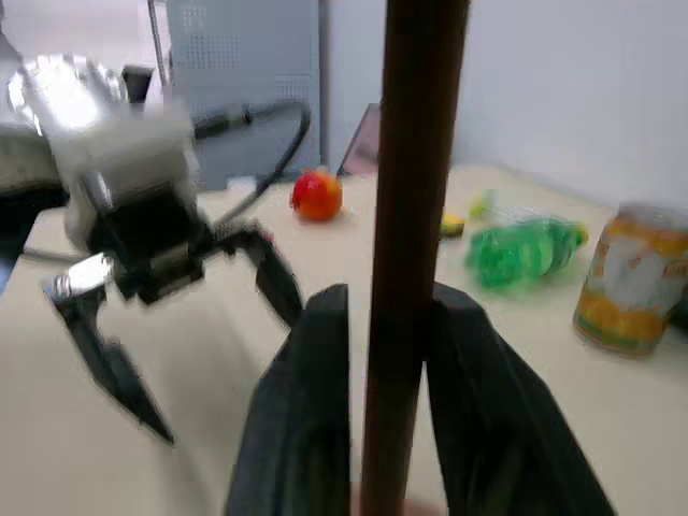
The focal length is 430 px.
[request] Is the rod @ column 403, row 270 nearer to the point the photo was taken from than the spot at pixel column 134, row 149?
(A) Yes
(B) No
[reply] (A)
